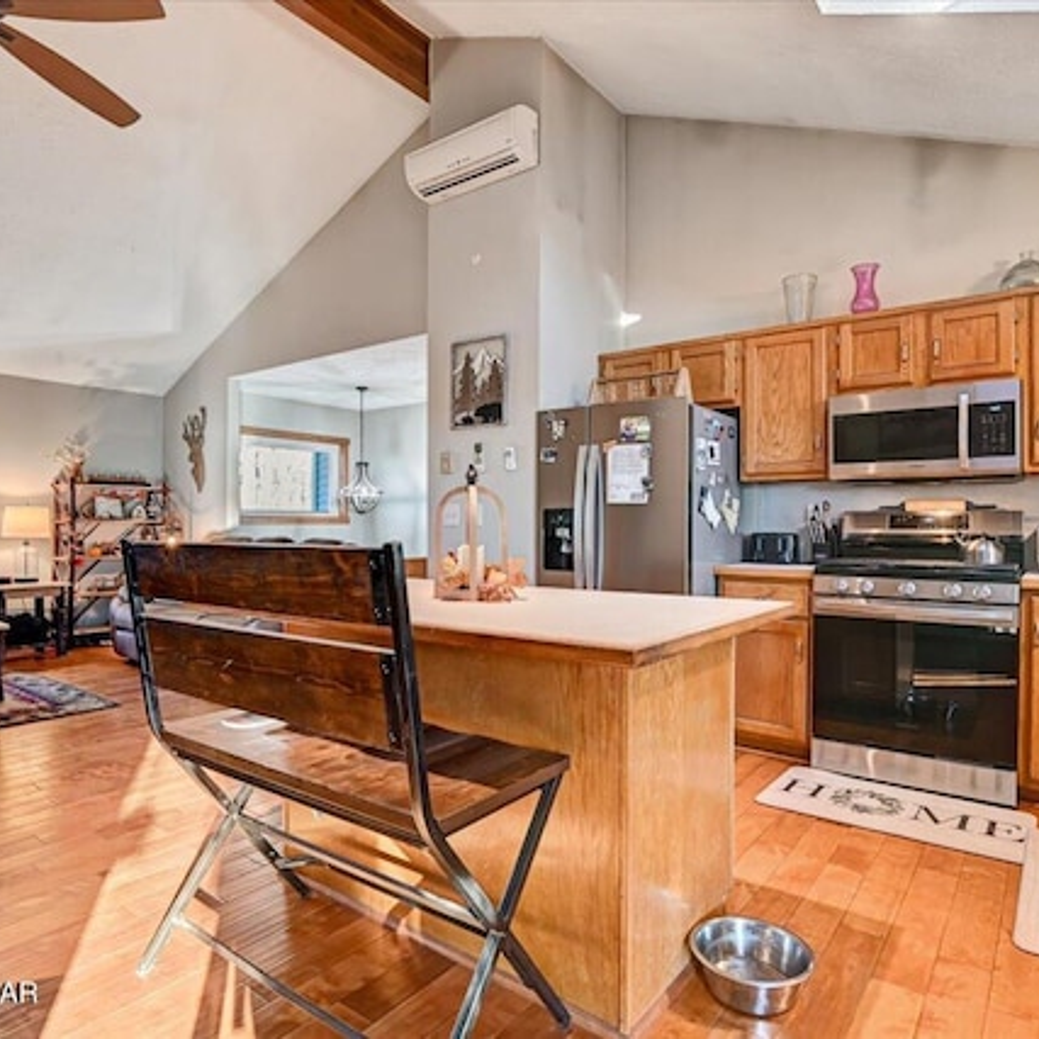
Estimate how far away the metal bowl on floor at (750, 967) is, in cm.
172.8
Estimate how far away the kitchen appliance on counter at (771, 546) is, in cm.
382.2
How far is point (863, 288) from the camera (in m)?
3.504
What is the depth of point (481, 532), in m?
1.878
